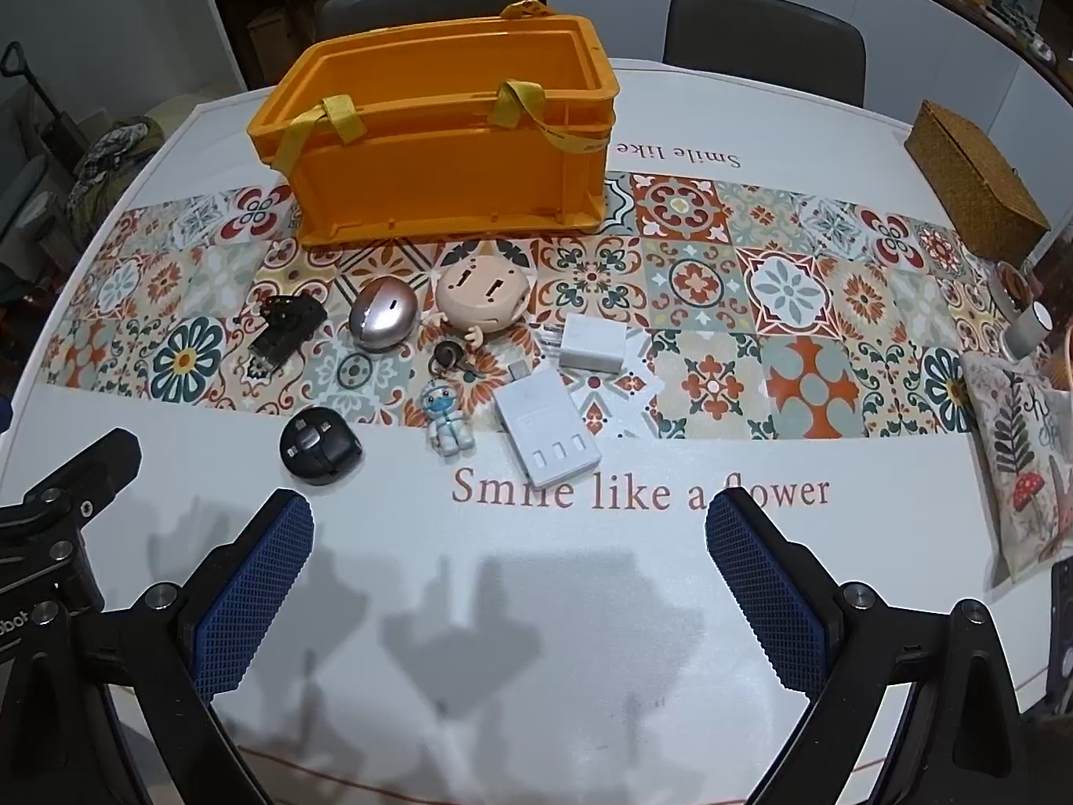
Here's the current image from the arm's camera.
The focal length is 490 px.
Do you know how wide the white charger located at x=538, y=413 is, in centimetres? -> Maybe 4.7 centimetres.
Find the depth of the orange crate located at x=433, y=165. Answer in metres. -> Estimated at 0.364 metres.
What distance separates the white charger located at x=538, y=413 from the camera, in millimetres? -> Depth: 322 millimetres.
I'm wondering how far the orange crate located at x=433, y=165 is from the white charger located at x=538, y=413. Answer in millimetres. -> About 212 millimetres, straight-line.
